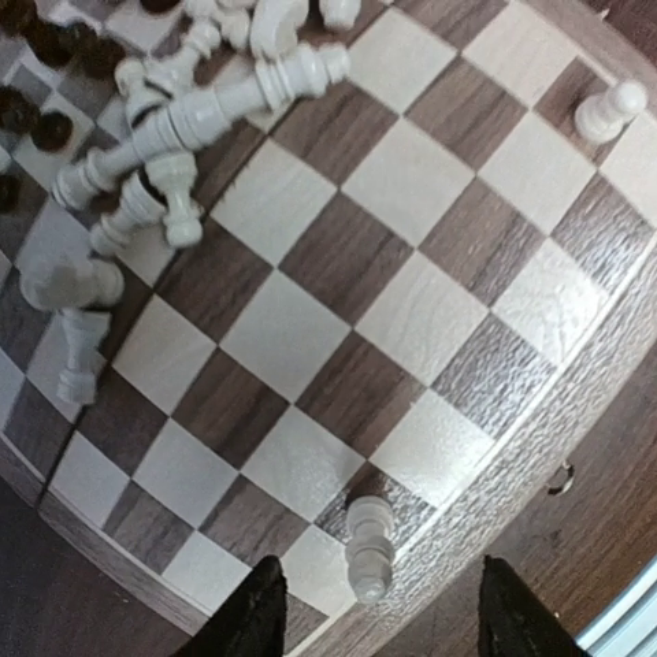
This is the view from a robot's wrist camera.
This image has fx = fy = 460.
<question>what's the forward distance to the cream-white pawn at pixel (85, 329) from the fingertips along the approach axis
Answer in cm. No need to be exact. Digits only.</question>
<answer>5</answer>
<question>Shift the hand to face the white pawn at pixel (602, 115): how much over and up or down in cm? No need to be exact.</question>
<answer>7 right; 10 up</answer>
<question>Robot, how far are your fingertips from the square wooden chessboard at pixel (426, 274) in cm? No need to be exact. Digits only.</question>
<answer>9</answer>
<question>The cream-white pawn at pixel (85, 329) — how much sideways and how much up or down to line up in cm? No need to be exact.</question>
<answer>9 left; 4 up</answer>
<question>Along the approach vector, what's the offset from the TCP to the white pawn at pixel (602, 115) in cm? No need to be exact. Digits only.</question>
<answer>8</answer>
